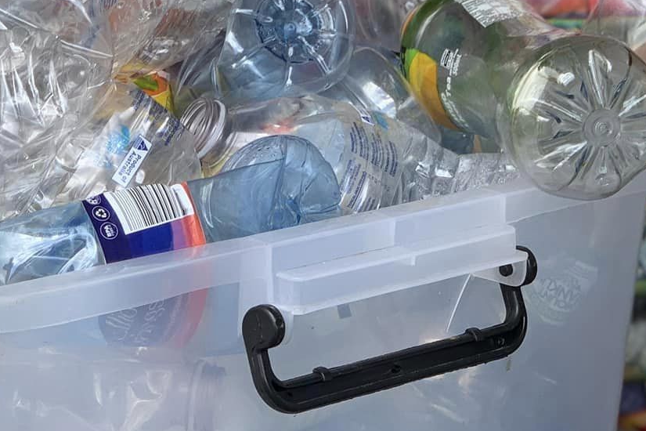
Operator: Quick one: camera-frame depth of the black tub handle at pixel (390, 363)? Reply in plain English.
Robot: About 1.22 m.
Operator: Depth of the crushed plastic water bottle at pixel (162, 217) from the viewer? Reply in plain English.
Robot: Maybe 1.20 m.
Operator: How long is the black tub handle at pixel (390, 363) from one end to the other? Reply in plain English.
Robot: Looks like 0.13 m.
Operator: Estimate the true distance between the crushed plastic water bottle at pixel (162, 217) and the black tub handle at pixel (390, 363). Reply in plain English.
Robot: My estimate is 0.13 m.
